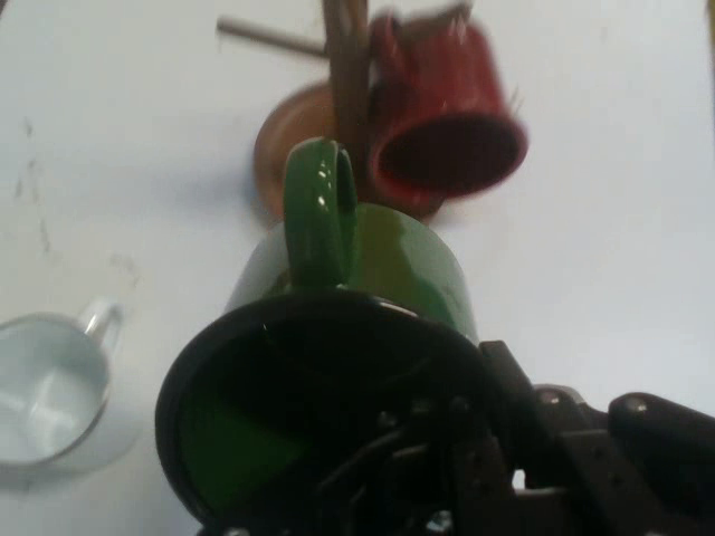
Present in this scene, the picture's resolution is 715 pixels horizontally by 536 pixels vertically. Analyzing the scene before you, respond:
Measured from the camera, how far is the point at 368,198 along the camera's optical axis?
485mm

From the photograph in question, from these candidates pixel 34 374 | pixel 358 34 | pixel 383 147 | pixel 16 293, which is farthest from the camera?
pixel 16 293

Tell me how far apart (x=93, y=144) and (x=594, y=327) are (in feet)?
1.306

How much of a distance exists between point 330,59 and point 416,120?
0.191 feet

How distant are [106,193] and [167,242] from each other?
0.065 m

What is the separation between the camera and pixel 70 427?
1.480 feet

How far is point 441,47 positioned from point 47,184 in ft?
1.039

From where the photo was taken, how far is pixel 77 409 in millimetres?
455

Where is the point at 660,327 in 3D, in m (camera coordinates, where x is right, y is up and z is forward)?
(0.206, -0.042, 0.464)

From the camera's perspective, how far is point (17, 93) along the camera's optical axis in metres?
0.550

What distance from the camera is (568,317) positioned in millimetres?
468

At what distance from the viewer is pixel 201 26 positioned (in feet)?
1.881

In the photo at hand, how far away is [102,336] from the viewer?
460mm

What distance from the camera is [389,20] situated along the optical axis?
0.384 m

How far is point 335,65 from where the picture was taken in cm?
37.9

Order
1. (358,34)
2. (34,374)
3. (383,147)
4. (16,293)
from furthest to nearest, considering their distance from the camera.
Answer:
(16,293)
(34,374)
(383,147)
(358,34)

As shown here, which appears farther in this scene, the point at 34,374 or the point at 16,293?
the point at 16,293

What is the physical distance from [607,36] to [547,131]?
4.29 inches

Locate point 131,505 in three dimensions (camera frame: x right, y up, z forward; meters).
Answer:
(-0.143, -0.150, 0.429)

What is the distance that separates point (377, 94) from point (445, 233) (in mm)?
126

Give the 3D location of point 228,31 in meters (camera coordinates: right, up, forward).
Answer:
(-0.069, 0.124, 0.358)

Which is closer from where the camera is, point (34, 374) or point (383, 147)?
point (383, 147)
